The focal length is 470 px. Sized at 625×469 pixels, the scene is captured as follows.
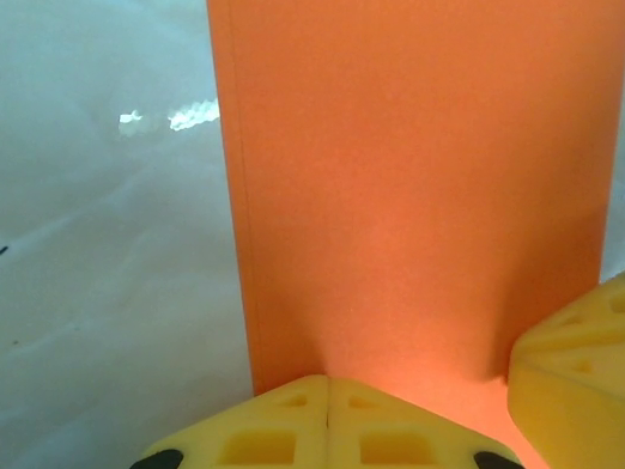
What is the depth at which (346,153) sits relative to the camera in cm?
8.4

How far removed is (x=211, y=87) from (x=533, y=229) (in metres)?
0.088

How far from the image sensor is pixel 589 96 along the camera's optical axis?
118 mm

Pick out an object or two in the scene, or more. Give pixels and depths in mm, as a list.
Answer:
- orange paper (429, 153): 93 mm

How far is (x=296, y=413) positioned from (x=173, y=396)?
0.81 inches

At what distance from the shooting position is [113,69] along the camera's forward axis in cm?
6.2

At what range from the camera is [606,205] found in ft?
0.440

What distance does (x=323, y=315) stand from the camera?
0.090 m

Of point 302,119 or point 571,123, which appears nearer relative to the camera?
point 302,119

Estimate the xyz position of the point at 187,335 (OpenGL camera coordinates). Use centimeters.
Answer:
(-2.0, -1.6, -7.7)

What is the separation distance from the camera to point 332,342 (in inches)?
3.63

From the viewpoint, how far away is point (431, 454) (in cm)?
6.7

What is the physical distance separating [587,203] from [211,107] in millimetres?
109

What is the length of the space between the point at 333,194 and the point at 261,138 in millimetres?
17

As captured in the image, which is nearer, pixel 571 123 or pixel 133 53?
pixel 133 53

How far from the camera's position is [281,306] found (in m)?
0.085

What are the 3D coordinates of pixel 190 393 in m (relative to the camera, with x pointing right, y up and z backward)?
(-0.020, -0.027, -0.080)

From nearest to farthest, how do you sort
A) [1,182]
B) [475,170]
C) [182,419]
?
[1,182] → [182,419] → [475,170]
